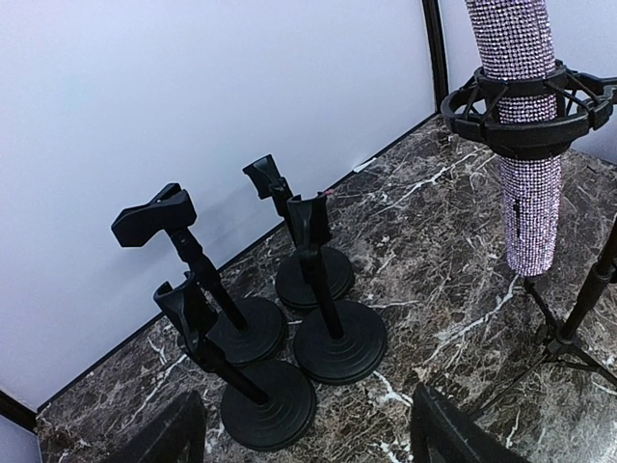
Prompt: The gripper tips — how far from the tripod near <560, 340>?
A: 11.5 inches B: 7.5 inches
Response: A

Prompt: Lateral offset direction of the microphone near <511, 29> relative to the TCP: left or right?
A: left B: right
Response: B

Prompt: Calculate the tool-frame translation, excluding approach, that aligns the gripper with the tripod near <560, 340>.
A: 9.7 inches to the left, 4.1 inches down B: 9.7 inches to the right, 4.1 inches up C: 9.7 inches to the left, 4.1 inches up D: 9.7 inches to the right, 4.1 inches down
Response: D

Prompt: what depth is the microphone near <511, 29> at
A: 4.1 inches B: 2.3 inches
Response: A

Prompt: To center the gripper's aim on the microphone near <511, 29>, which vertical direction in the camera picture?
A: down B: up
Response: B

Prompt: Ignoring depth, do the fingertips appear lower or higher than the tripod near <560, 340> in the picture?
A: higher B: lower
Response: B

